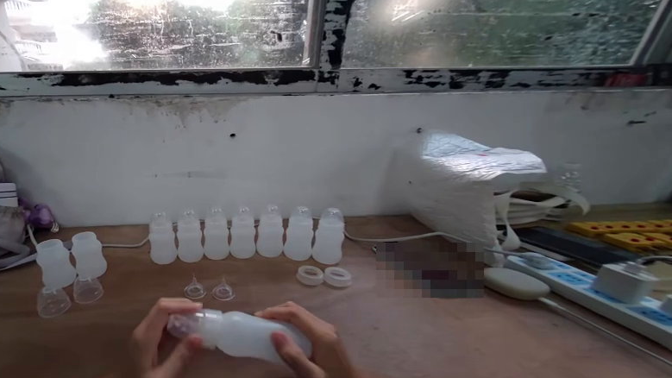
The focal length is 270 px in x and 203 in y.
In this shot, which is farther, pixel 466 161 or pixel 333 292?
pixel 466 161

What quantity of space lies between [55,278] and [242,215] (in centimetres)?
35.6

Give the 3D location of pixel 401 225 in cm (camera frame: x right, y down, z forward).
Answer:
(14.4, 12.0, 84.9)

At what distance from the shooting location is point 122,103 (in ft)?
1.51

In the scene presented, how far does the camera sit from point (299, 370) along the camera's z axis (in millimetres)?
266

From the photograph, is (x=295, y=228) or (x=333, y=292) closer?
(x=333, y=292)

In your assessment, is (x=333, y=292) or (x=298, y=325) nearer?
(x=298, y=325)

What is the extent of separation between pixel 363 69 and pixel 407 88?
135 millimetres

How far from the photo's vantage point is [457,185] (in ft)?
2.09

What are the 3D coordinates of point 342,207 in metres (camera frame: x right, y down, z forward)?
(0.012, 0.067, 0.831)

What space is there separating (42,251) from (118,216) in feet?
0.89

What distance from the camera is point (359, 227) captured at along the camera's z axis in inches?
30.71

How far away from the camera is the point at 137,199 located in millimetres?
558

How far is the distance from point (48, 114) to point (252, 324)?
65.2 cm

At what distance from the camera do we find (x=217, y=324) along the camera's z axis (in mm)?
265

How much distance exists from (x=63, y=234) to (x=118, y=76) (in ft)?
1.70

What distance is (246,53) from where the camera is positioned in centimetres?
59.5

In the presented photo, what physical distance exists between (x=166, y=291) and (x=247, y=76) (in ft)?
2.03

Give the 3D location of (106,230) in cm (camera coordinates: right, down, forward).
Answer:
(-54.2, 14.9, 53.5)

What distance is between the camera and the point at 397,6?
76.1 centimetres

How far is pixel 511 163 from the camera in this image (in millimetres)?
623
